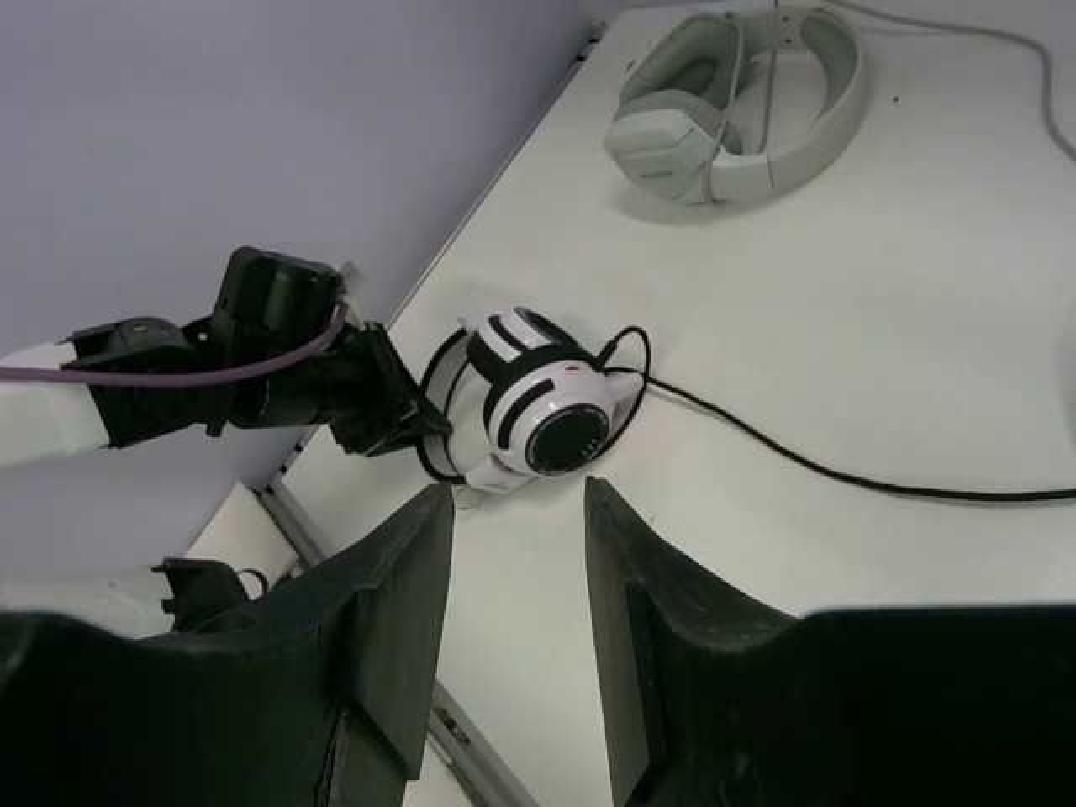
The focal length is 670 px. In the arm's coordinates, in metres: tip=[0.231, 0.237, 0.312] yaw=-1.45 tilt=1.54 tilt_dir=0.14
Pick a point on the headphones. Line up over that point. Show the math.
Headphones: at (675, 142)
Spot straight below the gripper: (837, 728)
Gap right in the picture ≈ 0.010 m (measured in the arm's xy plane; from this camera angle, the point appears left of the landing spot)
Gap up in the picture ≈ 0.398 m
Picture right, in the arm's axes = (cos(yaw), sin(yaw)) = (cos(-1.45), sin(-1.45)) = (0.121, -0.993)
Picture up, in the arm's axes = (-sin(yaw), cos(yaw)) = (0.993, 0.121)
Move = gap right · picture right + gap up · picture up = 0.010 · (0.121, -0.993) + 0.398 · (0.993, 0.121) = (0.396, 0.038) m
Target = tip + move = (0.231, 0.237) + (0.396, 0.038) = (0.627, 0.275) m
Distance to move = √(0.396² + 0.038²) = 0.398 m
Lined up to begin with (within 0.02 m)? 0.398 ≥ 0.02, so no
